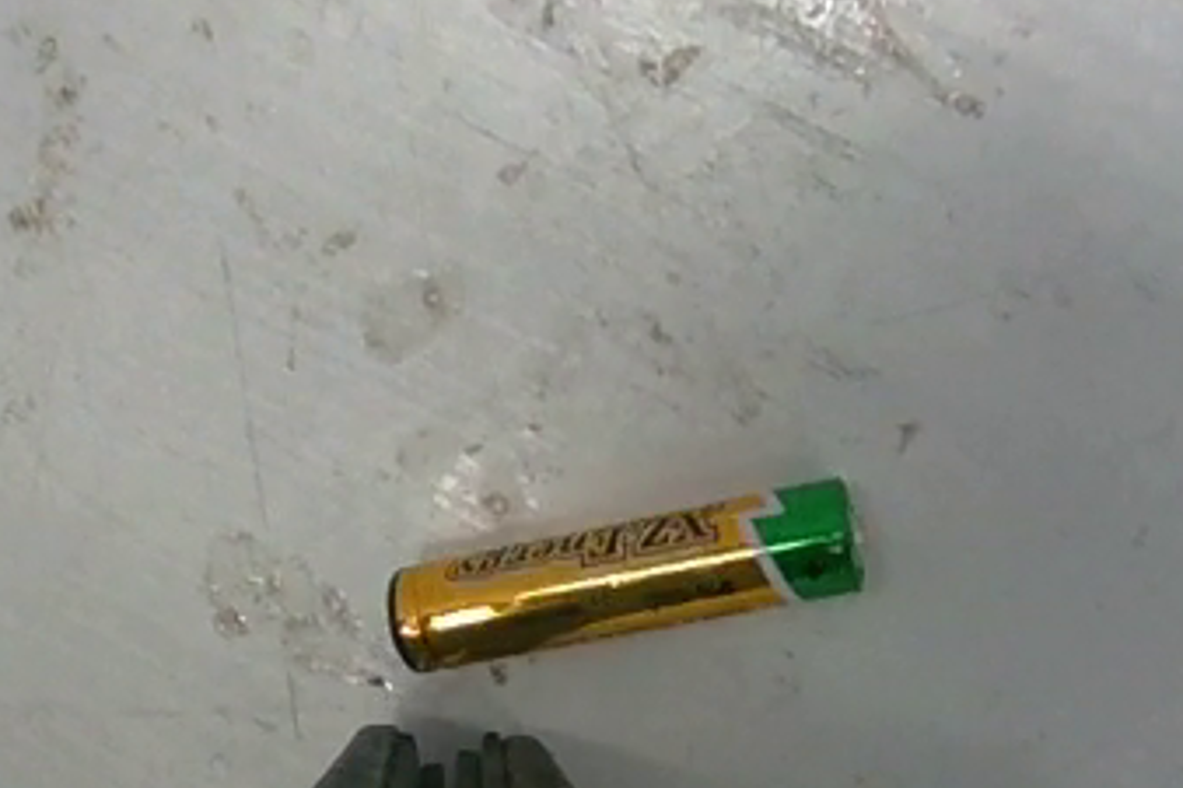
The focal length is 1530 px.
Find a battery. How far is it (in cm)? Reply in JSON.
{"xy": [740, 555], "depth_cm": 13.7}
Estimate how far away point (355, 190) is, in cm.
14.1
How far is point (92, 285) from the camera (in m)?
0.150
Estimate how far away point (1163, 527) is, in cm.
13.1
